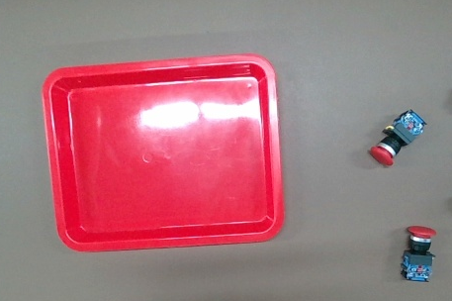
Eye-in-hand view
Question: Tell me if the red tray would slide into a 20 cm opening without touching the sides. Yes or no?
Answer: no

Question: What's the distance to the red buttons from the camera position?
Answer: approximately 53.8 cm

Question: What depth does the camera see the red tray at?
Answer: approximately 56.9 cm

